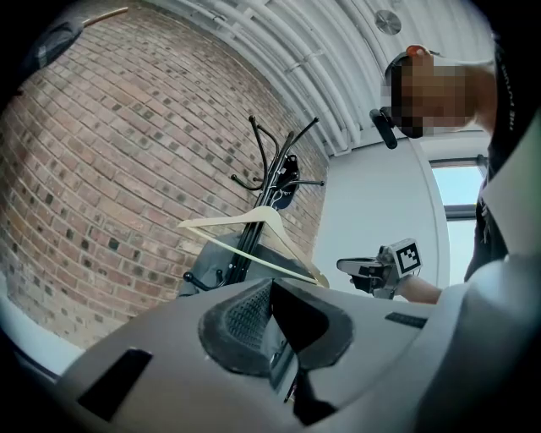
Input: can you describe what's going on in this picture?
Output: it's a tilted fisheye view of a room with a brick wall, a white ribbed ceiling and a black rack with hooks. a light-coloured hanger is in front of the gripper, and a person with a blurred face is on the right. there's another gripper with a black and white square marker near their hand.
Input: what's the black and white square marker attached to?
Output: the other gripper, near the person's hand
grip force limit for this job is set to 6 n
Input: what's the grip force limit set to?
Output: 6 n
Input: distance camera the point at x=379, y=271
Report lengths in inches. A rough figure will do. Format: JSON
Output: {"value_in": 8}
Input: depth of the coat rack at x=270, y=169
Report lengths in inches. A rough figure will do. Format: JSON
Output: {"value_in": 18}
